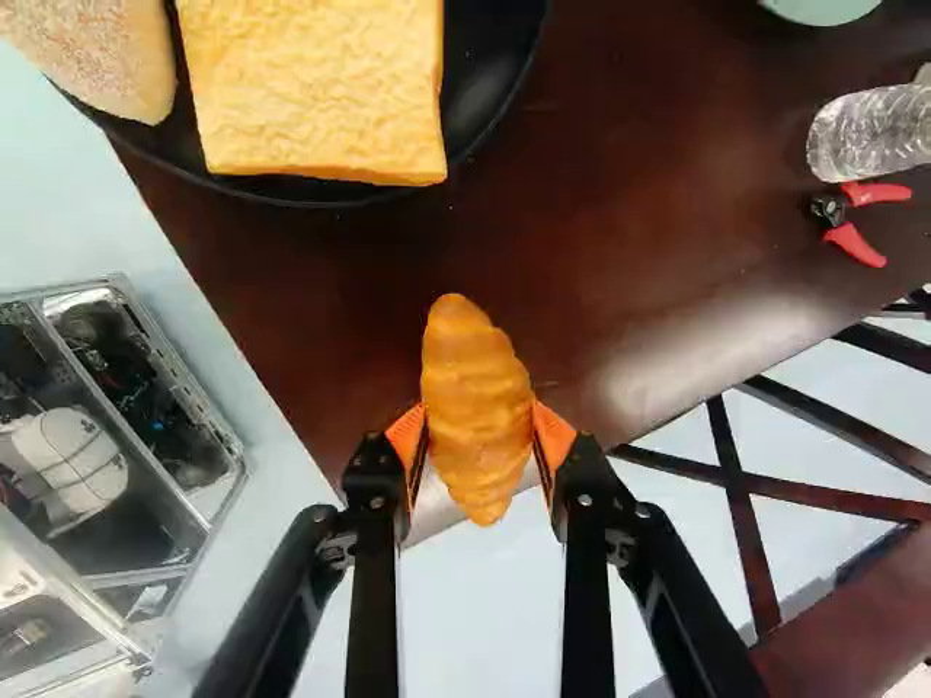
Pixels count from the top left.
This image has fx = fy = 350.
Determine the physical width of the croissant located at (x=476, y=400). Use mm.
54 millimetres.
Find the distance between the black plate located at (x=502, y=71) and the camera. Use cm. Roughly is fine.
18 centimetres.
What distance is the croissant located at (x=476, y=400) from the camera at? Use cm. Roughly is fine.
17 centimetres.
